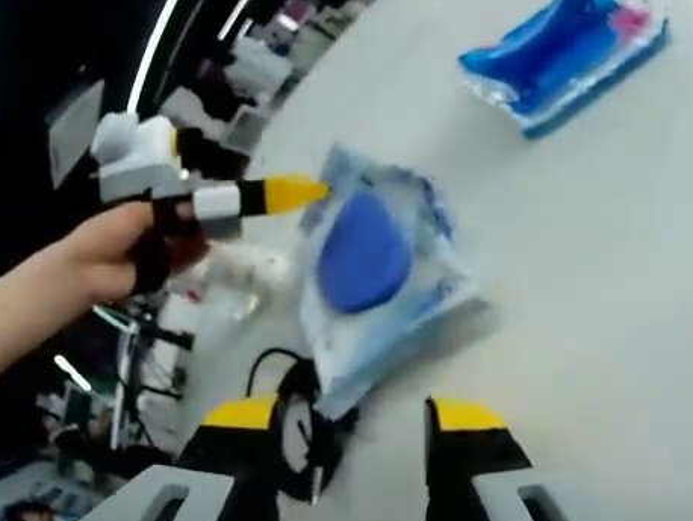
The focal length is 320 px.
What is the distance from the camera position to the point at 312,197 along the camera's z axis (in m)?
0.230

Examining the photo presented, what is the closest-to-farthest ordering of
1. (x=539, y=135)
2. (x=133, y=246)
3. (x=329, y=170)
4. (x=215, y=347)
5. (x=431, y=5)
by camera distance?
1. (x=539, y=135)
2. (x=133, y=246)
3. (x=329, y=170)
4. (x=431, y=5)
5. (x=215, y=347)

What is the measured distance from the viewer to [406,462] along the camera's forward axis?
0.429 ft

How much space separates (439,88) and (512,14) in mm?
107

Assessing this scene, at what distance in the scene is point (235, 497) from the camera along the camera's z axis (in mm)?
50

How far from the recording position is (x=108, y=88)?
2.808 metres

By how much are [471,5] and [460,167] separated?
0.253 m

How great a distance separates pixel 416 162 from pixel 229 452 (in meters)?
0.218

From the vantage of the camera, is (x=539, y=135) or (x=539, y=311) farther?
(x=539, y=135)

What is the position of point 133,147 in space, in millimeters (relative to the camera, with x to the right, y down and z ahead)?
(-165, -87, 198)

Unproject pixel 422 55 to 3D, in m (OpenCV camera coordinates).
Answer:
(0.085, -0.230, 0.299)

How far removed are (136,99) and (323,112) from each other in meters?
4.435

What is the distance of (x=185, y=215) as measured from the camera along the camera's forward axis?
206 millimetres

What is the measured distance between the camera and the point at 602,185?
103 mm

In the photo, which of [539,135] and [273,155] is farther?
[273,155]

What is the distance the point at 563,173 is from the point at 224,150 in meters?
3.303

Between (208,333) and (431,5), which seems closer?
(431,5)

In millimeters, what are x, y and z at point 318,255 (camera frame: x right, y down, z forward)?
(-24, -5, 277)

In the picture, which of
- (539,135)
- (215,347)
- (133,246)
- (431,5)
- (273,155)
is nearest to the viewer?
(539,135)

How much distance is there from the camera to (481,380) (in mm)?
121

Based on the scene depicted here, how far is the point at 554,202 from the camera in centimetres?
12.3

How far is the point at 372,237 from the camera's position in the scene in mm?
216

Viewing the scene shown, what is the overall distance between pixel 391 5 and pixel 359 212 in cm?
62.8
